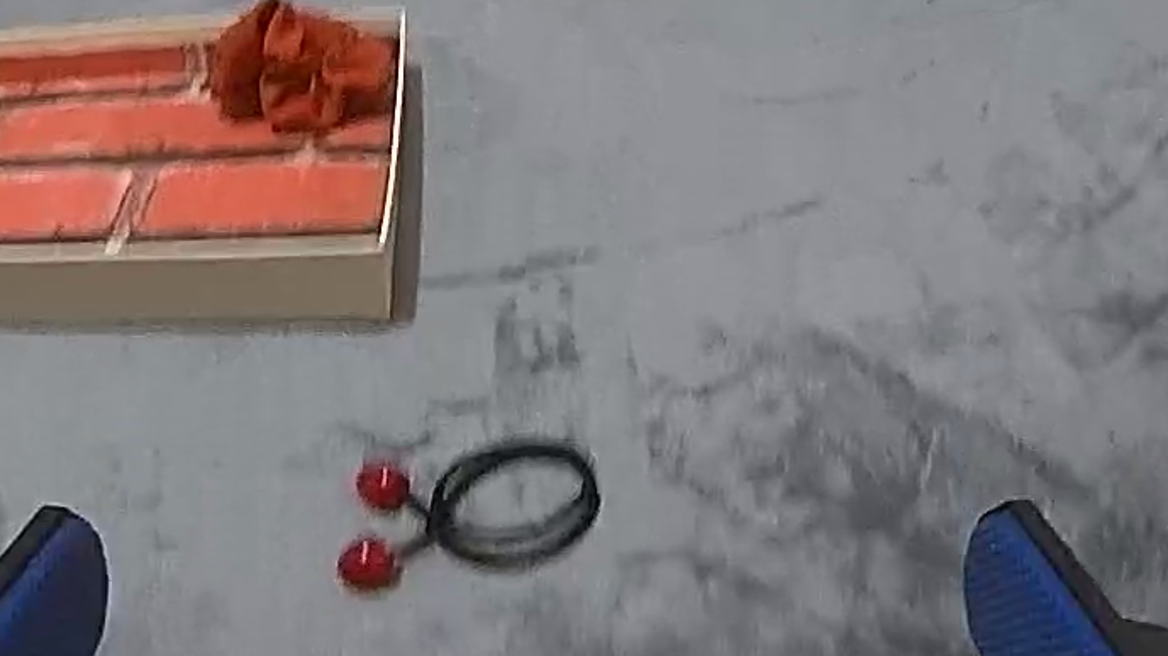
Question: Suppose a fan blew on the brick-patterned tray at 97,195 from the side that faces the centre of the picture. Which way would it get pushed, left or right?
Answer: left

Question: Between the orange scrunchie and the image centre, which has the smaller pixel x-coordinate, the centre or the object?
Answer: the object

Question: Does hugging the left side of the frame give more or less clearance from the brick-patterned tray at 97,195 than hugging the right side?
Answer: less

